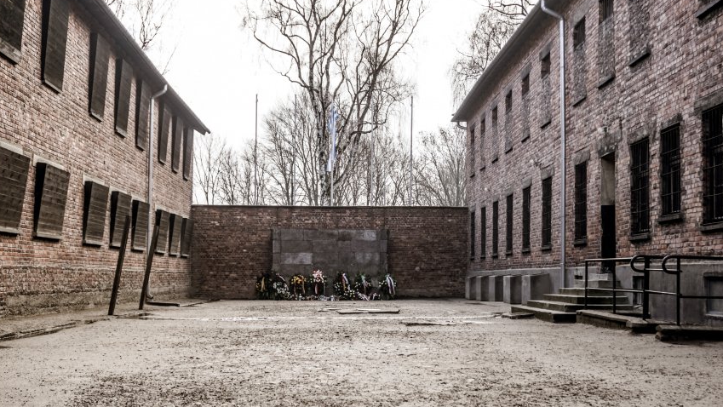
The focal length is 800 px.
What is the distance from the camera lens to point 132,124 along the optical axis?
21.6m

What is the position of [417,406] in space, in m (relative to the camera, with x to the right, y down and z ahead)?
(0.37, 1.32, 5.17)

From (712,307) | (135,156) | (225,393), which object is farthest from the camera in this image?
(135,156)

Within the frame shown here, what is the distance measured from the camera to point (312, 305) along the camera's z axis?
888 inches

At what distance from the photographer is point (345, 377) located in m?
6.51

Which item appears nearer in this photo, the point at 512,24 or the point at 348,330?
the point at 348,330

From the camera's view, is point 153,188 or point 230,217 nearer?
point 153,188

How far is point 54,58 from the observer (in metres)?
15.5

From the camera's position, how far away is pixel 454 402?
534cm

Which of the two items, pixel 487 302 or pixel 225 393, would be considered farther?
pixel 487 302

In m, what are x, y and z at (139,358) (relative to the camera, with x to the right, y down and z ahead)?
(-2.22, 1.54, 7.94)

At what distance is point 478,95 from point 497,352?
2150 cm

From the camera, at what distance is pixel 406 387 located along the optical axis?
5956 mm

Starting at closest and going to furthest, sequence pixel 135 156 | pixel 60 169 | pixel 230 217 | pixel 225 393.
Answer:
1. pixel 225 393
2. pixel 60 169
3. pixel 135 156
4. pixel 230 217

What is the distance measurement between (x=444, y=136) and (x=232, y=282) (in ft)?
80.5

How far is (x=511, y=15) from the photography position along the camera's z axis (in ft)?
95.5

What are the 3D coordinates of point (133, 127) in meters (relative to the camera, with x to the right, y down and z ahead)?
(-6.20, -2.07, 21.68)

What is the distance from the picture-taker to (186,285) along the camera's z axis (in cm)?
2764

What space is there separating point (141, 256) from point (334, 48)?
1486 centimetres

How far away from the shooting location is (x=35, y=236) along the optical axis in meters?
14.8

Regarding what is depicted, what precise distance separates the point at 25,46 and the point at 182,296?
555 inches

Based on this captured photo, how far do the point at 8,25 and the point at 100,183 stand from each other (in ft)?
18.9

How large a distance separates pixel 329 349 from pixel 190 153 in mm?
21631
